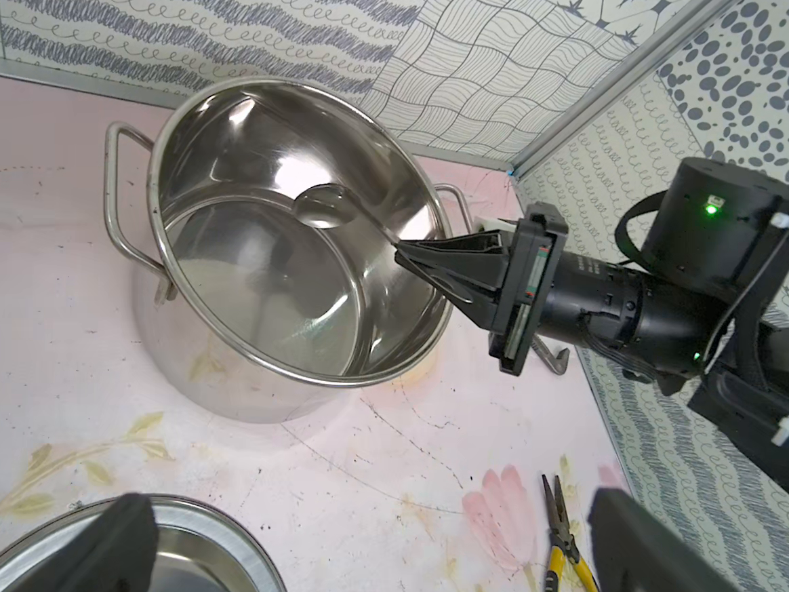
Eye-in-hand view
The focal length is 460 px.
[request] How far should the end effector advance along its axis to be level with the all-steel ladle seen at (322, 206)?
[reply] ~430 mm
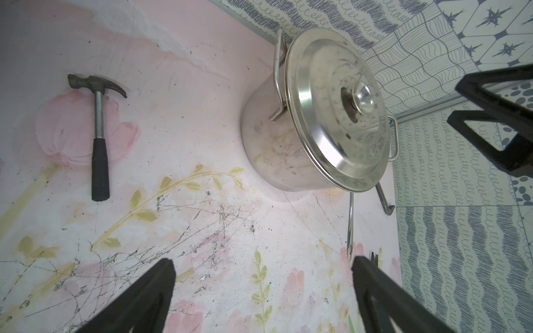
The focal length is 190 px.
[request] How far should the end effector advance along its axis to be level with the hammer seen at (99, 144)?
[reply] ~181 mm
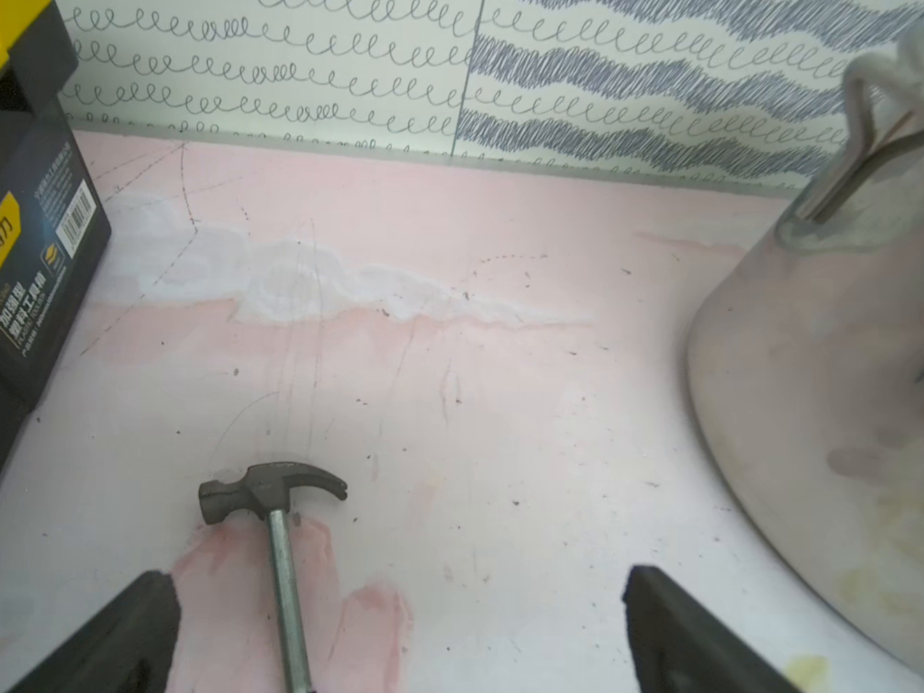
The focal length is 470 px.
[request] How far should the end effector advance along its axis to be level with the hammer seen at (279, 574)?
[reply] ~70 mm
